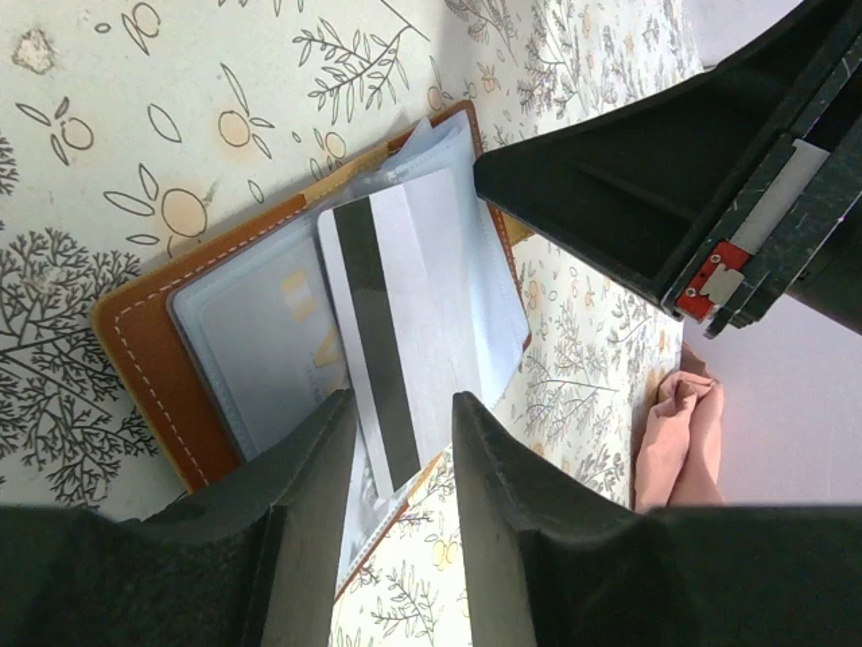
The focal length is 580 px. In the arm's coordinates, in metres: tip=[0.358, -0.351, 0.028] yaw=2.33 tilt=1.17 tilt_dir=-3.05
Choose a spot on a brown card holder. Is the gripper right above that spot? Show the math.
Brown card holder: at (134, 324)
Where the gripper would land: (336, 393)
Gap right in the image ≈ -0.062 m
Gap up in the image ≈ 0.023 m
Image right, in the arm's axes = (cos(yaw), sin(yaw)) = (cos(2.33), sin(2.33)) = (-0.688, 0.725)
Image up, in the arm's axes = (-sin(yaw), cos(yaw)) = (-0.725, -0.688)
Move = gap right * image right + gap up * image up = -0.062 * (-0.688, 0.725) + 0.023 * (-0.725, -0.688) = (0.026, -0.061) m
Target = tip + move = (0.358, -0.351) + (0.026, -0.061) = (0.384, -0.412) m
Length of the move = sqrt(0.026^2 + (-0.061)^2) = 0.066 m
Lined up (within 0.02 m)? 0.066 >= 0.02, so no
